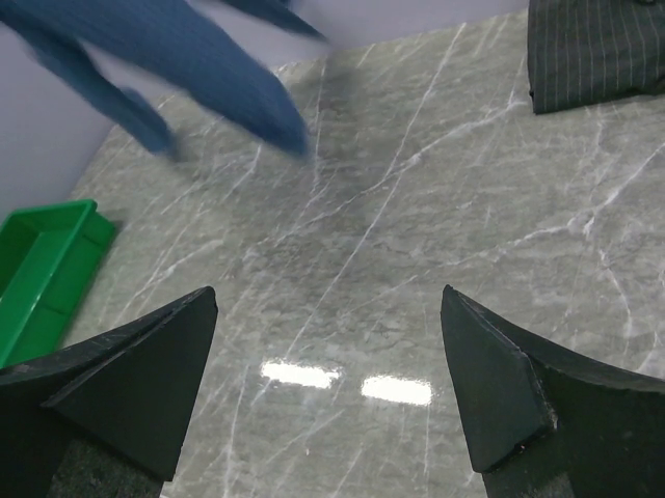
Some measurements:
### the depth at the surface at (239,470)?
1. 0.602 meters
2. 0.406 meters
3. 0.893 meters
2

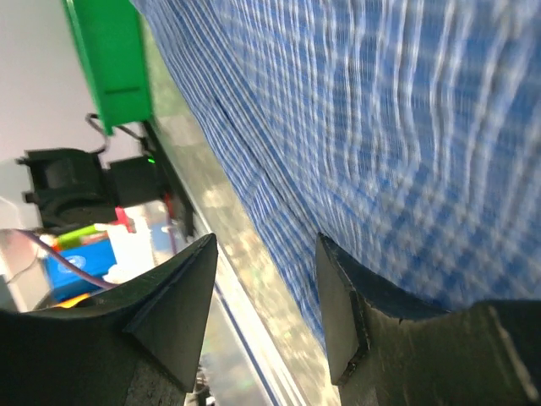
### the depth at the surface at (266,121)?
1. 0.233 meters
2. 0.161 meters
2

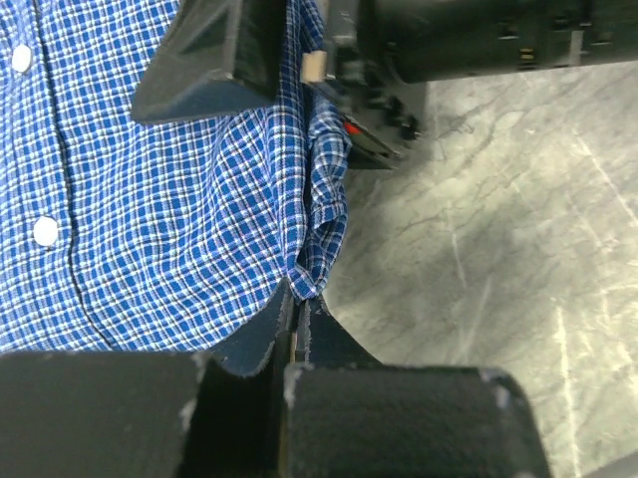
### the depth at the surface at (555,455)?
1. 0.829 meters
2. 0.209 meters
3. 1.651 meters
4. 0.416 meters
2

